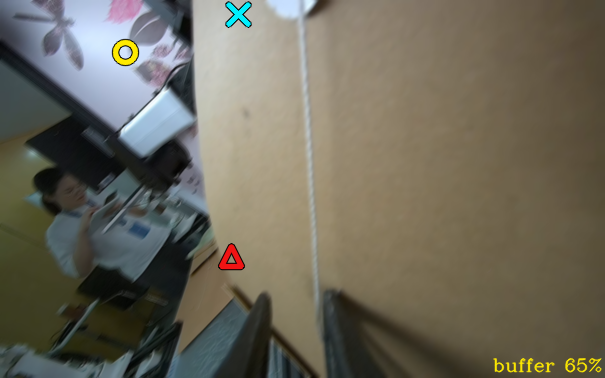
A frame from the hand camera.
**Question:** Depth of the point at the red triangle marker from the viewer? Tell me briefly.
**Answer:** 6.0 inches, roughly.

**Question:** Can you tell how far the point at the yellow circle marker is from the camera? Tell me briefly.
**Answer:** It's 24.2 inches away.

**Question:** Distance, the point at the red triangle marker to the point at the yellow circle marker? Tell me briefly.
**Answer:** About 29.9 inches.

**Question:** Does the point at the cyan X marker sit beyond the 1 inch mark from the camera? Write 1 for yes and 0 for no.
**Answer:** 1

